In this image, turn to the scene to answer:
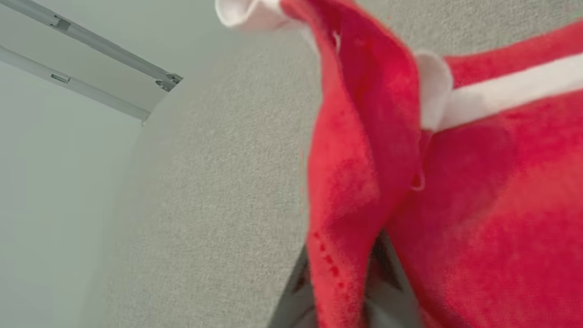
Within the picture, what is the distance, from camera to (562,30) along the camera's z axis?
0.143 m

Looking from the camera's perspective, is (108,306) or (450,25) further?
(108,306)

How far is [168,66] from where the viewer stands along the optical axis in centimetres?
105.1

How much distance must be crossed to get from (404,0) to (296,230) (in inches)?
5.21

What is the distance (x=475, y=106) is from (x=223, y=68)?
0.278m

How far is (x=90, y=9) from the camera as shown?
904 millimetres

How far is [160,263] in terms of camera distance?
0.347m

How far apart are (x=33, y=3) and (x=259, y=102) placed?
0.810m

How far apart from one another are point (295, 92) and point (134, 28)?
77.8 centimetres

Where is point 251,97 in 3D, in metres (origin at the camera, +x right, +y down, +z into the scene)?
(-0.029, -0.048, 0.321)

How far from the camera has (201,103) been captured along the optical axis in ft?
1.309

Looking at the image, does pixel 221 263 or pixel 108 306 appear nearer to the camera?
pixel 221 263

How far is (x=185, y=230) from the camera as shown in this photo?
1.079 ft

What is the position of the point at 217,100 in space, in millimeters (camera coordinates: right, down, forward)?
(-61, -53, 372)

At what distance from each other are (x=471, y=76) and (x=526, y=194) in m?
0.054

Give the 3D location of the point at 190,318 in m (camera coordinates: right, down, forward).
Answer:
(-0.065, 0.102, 0.282)

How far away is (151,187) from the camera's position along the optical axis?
1.390 feet

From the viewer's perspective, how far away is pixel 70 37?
986 millimetres

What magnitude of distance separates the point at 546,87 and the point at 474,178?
1.52 inches

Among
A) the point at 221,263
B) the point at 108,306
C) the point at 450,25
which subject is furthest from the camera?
the point at 108,306

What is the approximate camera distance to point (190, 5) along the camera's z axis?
84.8 centimetres

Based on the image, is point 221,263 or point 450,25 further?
point 221,263

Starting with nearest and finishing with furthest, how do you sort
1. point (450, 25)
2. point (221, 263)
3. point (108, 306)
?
point (450, 25)
point (221, 263)
point (108, 306)
